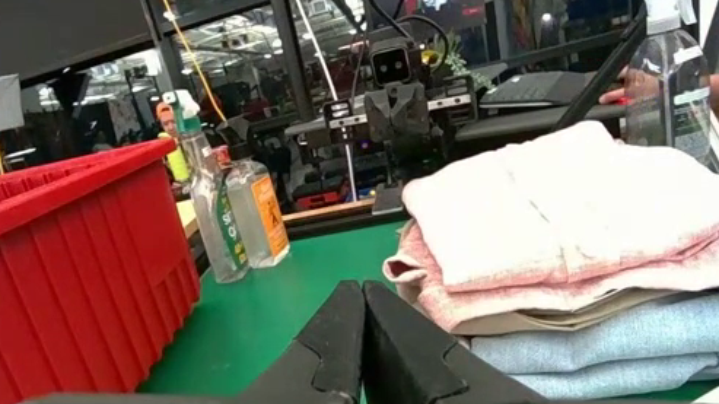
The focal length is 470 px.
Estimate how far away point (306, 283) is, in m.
0.621
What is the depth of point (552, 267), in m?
0.317
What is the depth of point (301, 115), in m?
1.263
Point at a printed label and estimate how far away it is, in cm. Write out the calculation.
Location: (264, 194)
Edges: (259, 179), (281, 250)
Apparent size = √((281 − 259)² + (250 − 179)²) = 74 px
Physical size ≈ 11.7 cm
Depth = focal length × physical size ÷ apparent size = 470 × 11.7 ÷ 74 = 74.3 cm
